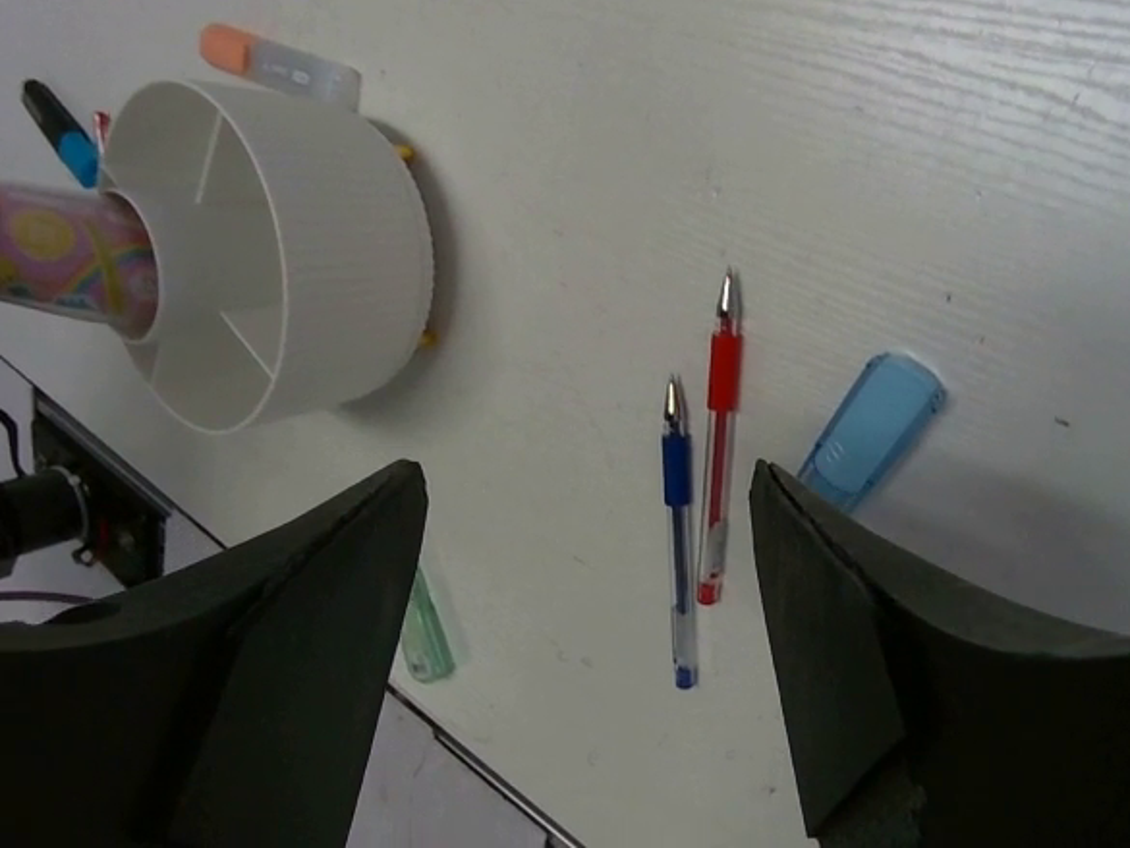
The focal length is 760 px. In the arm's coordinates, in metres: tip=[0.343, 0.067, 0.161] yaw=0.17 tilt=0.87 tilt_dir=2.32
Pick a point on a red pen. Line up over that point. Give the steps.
Red pen: pixel (727, 340)
Spot straight below the gripper: (828, 376)
Offset right in the image: about -0.038 m
Offset up in the image: about 0.011 m
Image right, in the arm's axes = (cos(yaw), sin(yaw)) = (cos(0.17), sin(0.17)) = (0.986, 0.169)
Image up, in the arm's axes = (-sin(yaw), cos(yaw)) = (-0.169, 0.986)
Move = offset right * image right + offset up * image up = -0.038 * (0.986, 0.169) + 0.011 * (-0.169, 0.986) = (-0.039, 0.004) m
Target = tip + move = (0.343, 0.067) + (-0.039, 0.004) = (0.304, 0.071) m
Distance to move = sqrt((-0.039)^2 + 0.004^2) = 0.039 m
Already lined up (within 0.02 m)? 0.039 >= 0.02, so no
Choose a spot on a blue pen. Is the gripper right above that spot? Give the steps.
Blue pen: pixel (677, 443)
Spot straight below the gripper: (828, 376)
Offset right in the image: about -0.060 m
Offset up in the image: about -0.033 m
Image right, in the arm's axes = (cos(yaw), sin(yaw)) = (cos(0.17), sin(0.17)) = (0.986, 0.169)
Image up, in the arm's axes = (-sin(yaw), cos(yaw)) = (-0.169, 0.986)
Move = offset right * image right + offset up * image up = -0.060 * (0.986, 0.169) + (-0.033) * (-0.169, 0.986) = (-0.054, -0.043) m
Target = tip + move = (0.343, 0.067) + (-0.054, -0.043) = (0.289, 0.024) m
Distance to move = sqrt((-0.054)^2 + (-0.043)^2) = 0.069 m
Lined up (within 0.02 m)? 0.069 >= 0.02, so no
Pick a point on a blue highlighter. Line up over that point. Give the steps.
Blue highlighter: pixel (895, 398)
Spot straight below the gripper: (828, 376)
Offset right in the image: about 0.026 m
Offset up in the image: about -0.003 m
Image right, in the arm's axes = (cos(yaw), sin(yaw)) = (cos(0.17), sin(0.17)) = (0.986, 0.169)
Image up, in the arm's axes = (-sin(yaw), cos(yaw)) = (-0.169, 0.986)
Move = offset right * image right + offset up * image up = 0.026 * (0.986, 0.169) + (-0.003) * (-0.169, 0.986) = (0.026, 0.001) m
Target = tip + move = (0.343, 0.067) + (0.026, 0.001) = (0.369, 0.068) m
Distance to move = sqrt(0.026^2 + 0.001^2) = 0.026 m
Already lined up (within 0.02 m)? 0.026 >= 0.02, so no
